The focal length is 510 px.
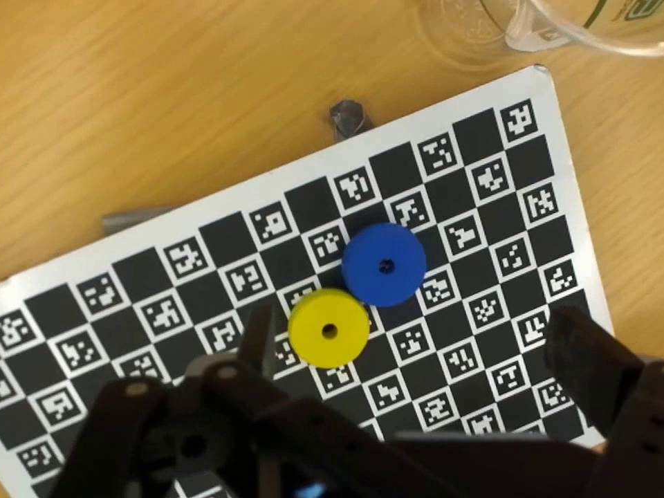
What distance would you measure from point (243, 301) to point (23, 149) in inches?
4.53

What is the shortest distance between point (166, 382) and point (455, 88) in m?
0.190

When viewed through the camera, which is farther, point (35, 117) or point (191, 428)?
point (35, 117)

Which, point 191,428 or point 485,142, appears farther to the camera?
point 485,142

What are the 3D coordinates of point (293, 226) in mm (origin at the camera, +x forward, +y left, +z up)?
(226, 17, 10)

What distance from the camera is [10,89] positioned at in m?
0.211

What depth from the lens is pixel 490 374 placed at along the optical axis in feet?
0.851

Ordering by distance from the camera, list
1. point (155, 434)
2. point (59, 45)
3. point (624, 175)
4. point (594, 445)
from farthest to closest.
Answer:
point (594, 445) → point (624, 175) → point (59, 45) → point (155, 434)

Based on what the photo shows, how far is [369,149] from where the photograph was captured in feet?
0.739

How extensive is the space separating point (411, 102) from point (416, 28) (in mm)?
32

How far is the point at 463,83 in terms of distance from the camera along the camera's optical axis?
235mm

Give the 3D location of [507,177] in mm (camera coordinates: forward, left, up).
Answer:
(239, -82, 33)

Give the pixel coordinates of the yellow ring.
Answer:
(328, 328)

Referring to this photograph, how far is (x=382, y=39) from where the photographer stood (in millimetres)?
227

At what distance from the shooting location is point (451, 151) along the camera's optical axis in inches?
9.13

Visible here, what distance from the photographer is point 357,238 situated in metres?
0.226

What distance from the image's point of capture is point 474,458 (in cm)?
9.1

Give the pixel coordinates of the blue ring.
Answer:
[385, 265]

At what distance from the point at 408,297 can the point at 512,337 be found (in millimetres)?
65
